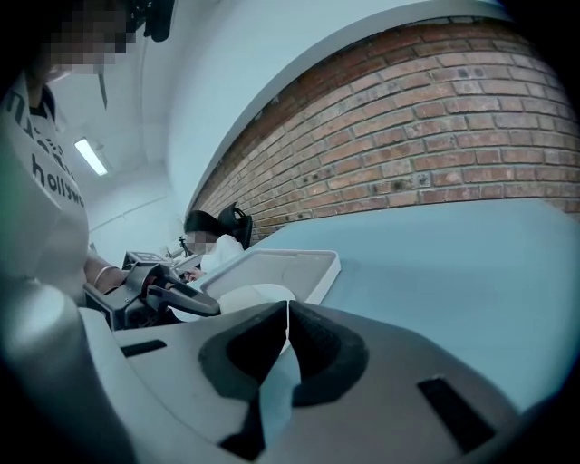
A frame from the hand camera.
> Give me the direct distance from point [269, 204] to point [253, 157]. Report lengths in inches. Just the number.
13.6
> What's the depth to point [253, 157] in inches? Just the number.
33.1
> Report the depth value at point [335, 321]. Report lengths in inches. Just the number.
2.8
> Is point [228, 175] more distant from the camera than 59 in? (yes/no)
No.
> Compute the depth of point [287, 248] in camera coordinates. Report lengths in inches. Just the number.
18.4
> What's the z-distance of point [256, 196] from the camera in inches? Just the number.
39.0
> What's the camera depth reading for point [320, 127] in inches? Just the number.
20.1
